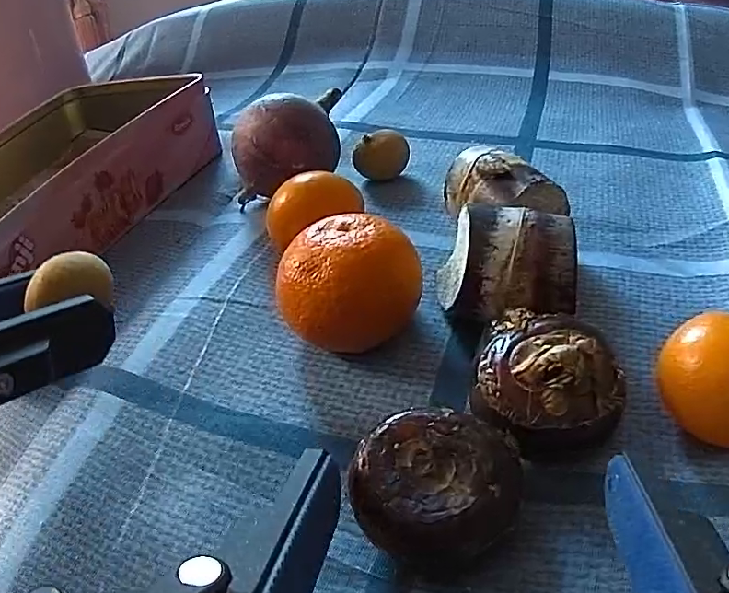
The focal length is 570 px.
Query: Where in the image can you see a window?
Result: There isn't a window in this view.
